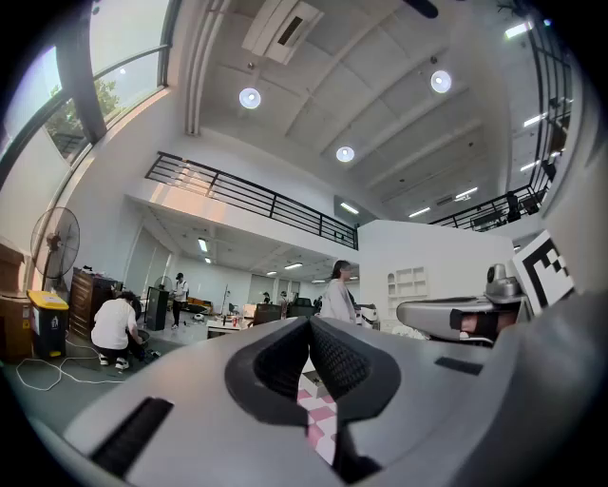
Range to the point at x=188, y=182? About 244.8 cm.
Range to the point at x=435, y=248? About 267.1 cm.
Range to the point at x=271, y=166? About 375.5 cm.
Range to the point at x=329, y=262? About 496.0 cm.
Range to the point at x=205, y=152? About 281.0 cm.
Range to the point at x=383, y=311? About 324.3 cm.
